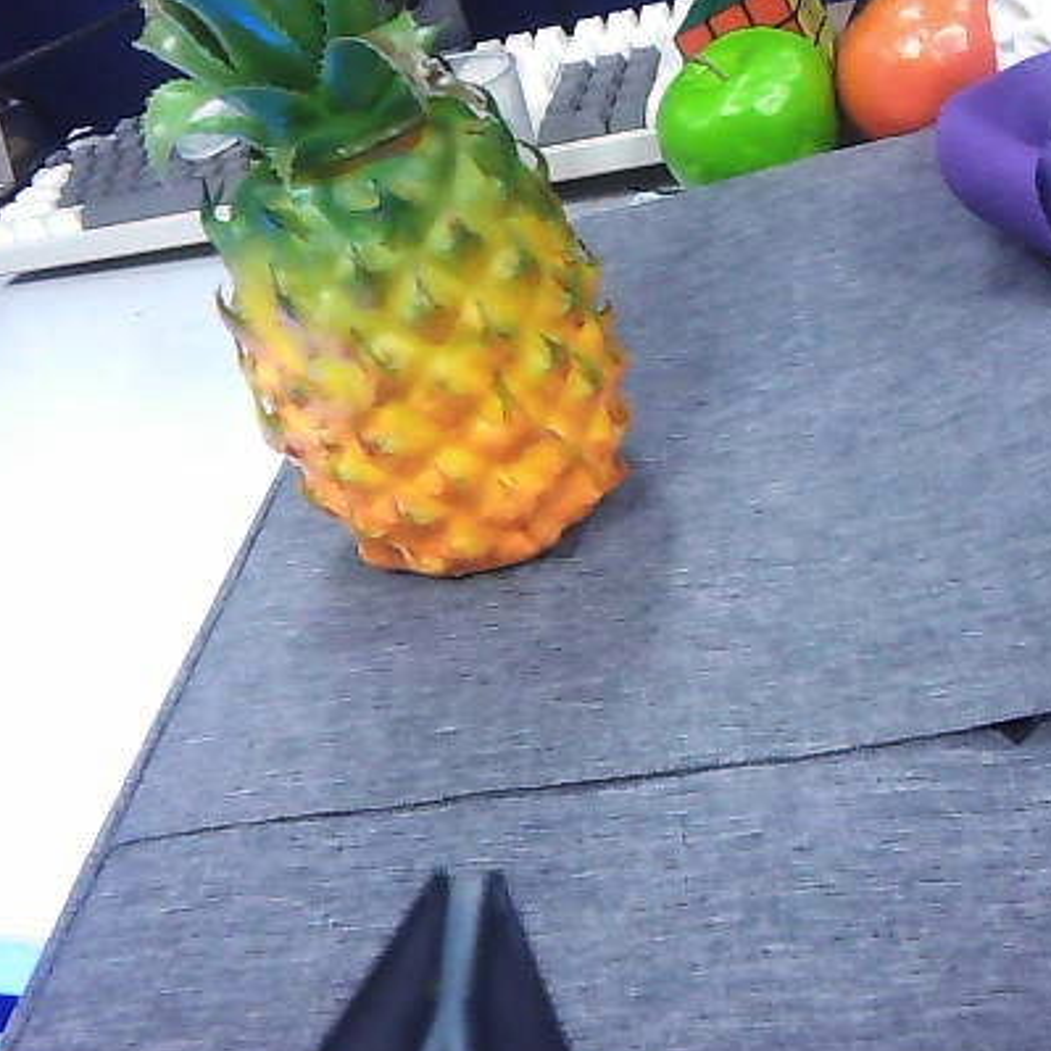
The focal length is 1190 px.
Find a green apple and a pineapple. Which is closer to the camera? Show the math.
Green apple: at (752, 104), depth: about 50.9 cm
Pineapple: at (417, 320), depth: about 29.2 cm
Comparison: 29.2 < 50.9
Closer to the camera: pineapple
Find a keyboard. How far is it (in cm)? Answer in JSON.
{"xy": [593, 82], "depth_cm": 63.1}
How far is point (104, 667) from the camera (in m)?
0.38
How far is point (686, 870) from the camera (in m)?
0.24
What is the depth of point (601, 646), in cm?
30.6
